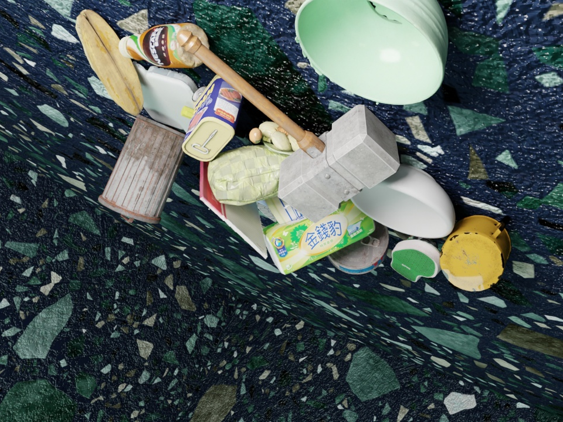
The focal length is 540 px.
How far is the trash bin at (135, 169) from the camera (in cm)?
111.4
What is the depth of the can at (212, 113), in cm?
84.2
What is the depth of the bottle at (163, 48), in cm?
78.2
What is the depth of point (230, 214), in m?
0.923
